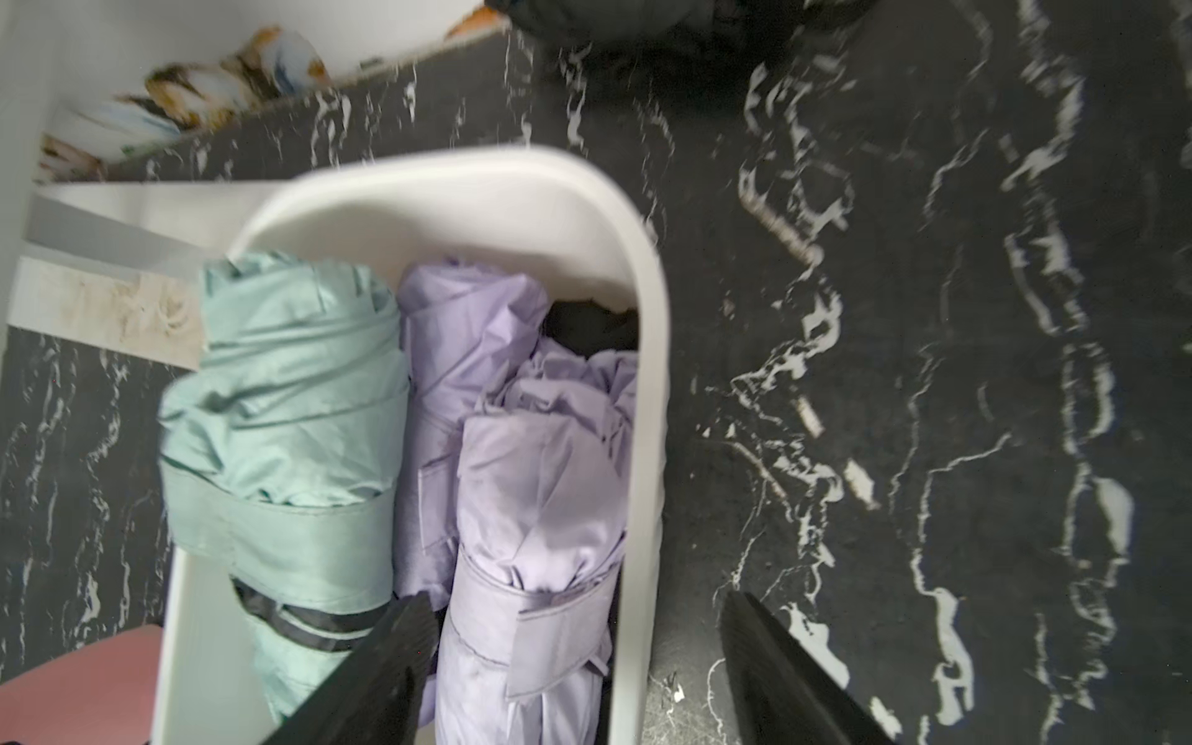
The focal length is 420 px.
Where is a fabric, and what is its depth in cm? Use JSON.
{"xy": [283, 425], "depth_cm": 11.6}
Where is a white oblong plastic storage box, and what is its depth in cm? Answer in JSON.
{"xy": [523, 210], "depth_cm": 13.9}
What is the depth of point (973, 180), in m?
0.193
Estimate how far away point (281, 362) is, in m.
0.116
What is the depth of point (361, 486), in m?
0.127
